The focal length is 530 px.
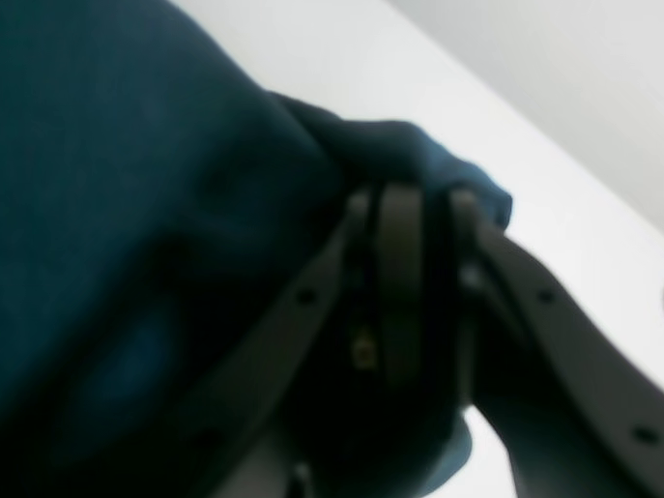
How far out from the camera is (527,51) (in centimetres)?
51.0

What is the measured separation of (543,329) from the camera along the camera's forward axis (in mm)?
71

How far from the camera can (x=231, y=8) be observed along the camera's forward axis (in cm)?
43.3

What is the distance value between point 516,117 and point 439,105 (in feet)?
0.323

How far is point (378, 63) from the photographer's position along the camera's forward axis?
1.552 ft

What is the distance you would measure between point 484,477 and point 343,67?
0.341 meters

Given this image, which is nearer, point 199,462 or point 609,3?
point 199,462

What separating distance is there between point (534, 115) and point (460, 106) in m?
0.119

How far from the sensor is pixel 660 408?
0.181 feet

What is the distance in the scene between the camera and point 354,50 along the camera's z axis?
1.529 feet

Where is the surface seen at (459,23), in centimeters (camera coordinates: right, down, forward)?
(13.0, -22.9, 52.3)

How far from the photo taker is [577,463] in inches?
2.34

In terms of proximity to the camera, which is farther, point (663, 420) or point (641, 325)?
point (641, 325)

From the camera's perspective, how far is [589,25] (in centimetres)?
46.1

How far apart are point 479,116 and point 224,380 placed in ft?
1.570

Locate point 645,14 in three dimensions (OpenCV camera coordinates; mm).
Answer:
(279, -210, 431)

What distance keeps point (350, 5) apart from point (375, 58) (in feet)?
0.190

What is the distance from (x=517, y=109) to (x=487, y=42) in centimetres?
8.1

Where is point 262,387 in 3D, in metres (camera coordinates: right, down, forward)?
(-0.008, 0.017, 0.068)

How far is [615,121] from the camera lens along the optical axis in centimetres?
51.7

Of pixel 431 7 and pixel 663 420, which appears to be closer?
pixel 663 420
